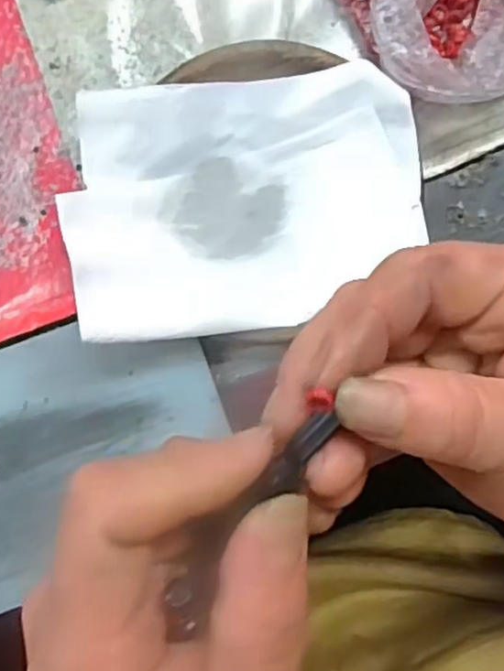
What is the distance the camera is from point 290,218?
26.5 centimetres

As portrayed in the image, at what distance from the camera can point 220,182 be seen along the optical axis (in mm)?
269

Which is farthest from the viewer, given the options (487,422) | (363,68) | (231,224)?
(231,224)

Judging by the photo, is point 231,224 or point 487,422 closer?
point 487,422

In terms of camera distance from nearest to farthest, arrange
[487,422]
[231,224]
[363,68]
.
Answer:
[487,422]
[363,68]
[231,224]

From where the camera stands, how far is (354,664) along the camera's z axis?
0.341 metres

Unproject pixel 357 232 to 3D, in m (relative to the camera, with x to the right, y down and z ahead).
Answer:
(0.040, -0.040, 0.257)

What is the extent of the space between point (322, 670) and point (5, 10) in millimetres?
318

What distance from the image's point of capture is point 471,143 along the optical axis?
0.264 metres

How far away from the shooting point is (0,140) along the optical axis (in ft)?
0.917

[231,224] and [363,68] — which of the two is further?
[231,224]

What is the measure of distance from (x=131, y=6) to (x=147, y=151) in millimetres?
65

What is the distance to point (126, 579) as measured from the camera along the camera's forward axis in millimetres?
167

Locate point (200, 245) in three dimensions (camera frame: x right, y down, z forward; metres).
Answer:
(-0.019, -0.036, 0.266)

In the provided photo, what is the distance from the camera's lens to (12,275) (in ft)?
0.936

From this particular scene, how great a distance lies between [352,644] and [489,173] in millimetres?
223

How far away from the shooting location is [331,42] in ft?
0.863

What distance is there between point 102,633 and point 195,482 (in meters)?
0.035

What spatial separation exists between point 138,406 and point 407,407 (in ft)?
0.456

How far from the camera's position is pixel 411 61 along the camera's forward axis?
23.3 cm

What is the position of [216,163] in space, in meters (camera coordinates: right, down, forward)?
(-0.014, -0.069, 0.268)

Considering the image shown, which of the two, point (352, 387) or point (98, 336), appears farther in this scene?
point (98, 336)

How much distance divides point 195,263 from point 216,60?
7.8 cm
